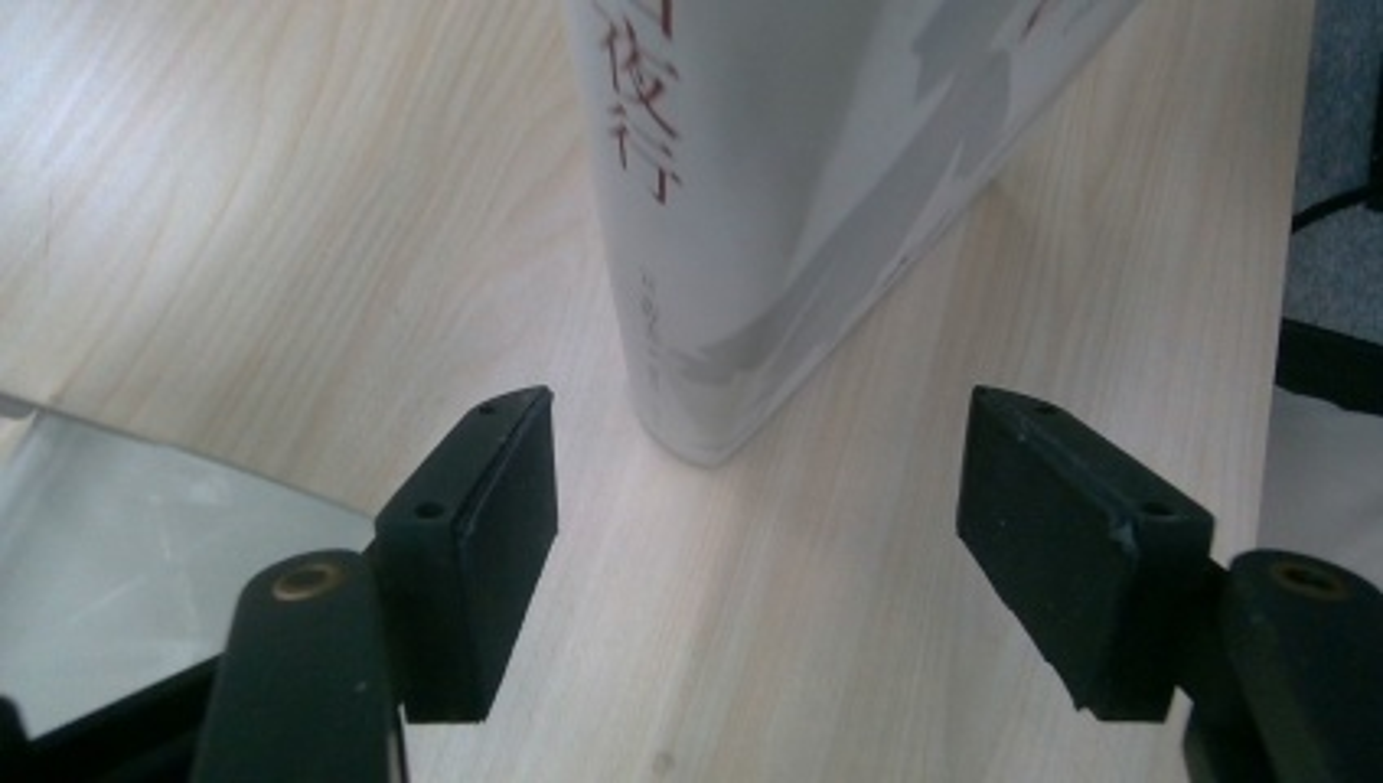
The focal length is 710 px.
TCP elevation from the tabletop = 10.6 cm.
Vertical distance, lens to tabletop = 21.6 cm.
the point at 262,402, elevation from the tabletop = 0.0 cm.
